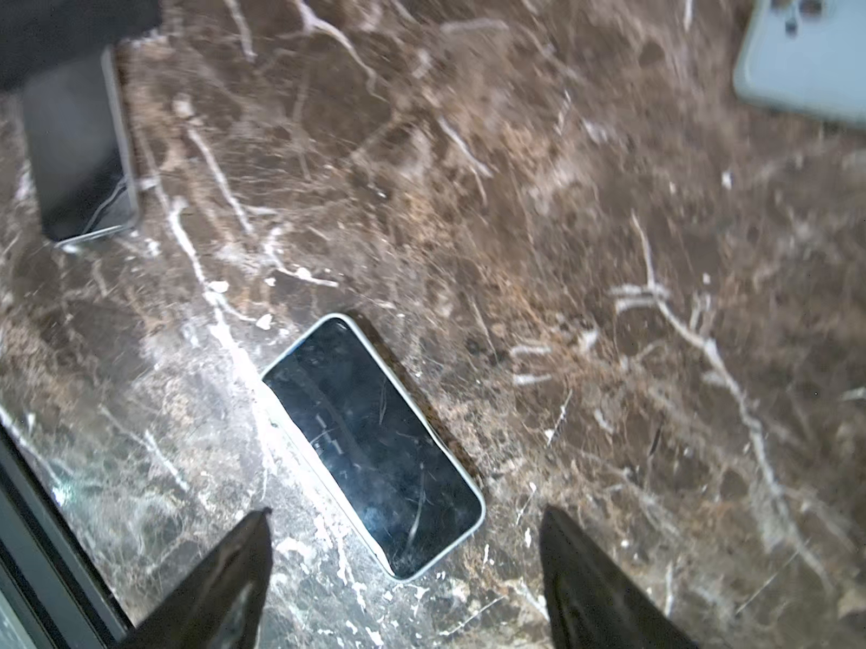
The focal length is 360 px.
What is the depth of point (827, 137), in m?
0.21
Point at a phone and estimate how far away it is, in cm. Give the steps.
Position in the image: (373, 444)
Endpoints: (294, 343), (449, 552)
Span in the image = √((449 − 294)² + (552 − 343)²) = 260 px
True span ≈ 15.1 cm
Depth = focal length × true span / span in the image = 360 × 15.1 / 260 = 20.9 cm
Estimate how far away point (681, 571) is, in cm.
21.3
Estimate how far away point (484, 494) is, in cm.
22.5
